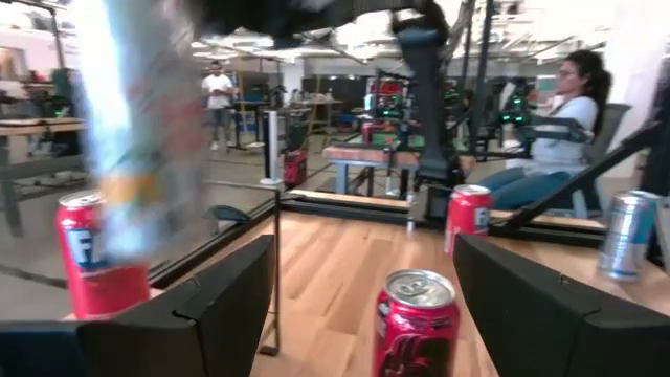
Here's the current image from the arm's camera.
How far back is pixel (19,137) relative to pixel (45,282), as seen by the camera? Use m. No need to be exact.
Answer:
0.8m
Let me know the depth of pixel (344,229). Use m. No need to be exact.
Answer:
0.7m
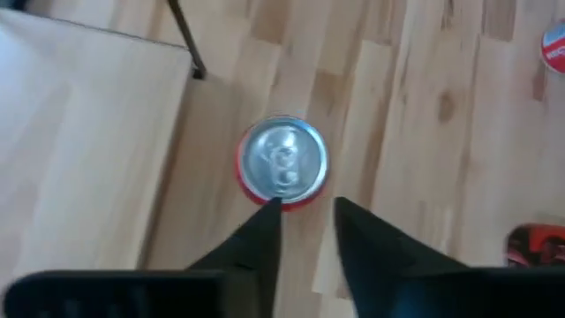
How far back is pixel (181,200) relative to pixel (261,301), as seen by the camera? Use m. No need to be exact.
Answer:
0.2m
Let me know the depth of pixel (545,134). Use m. No need to be exact.
Answer:
0.3m
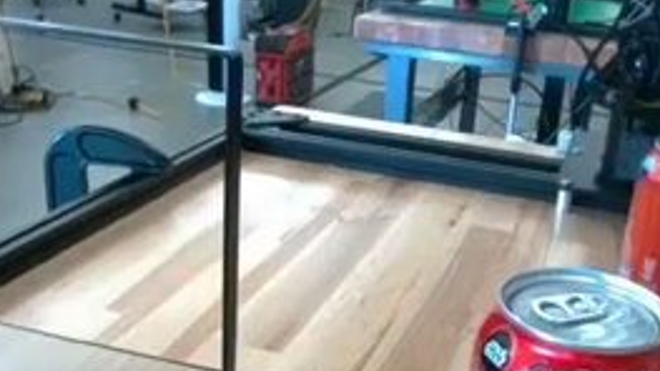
Let me know the depth of pixel (274,78). Use m. No need to be exact.
Answer:
3.8m
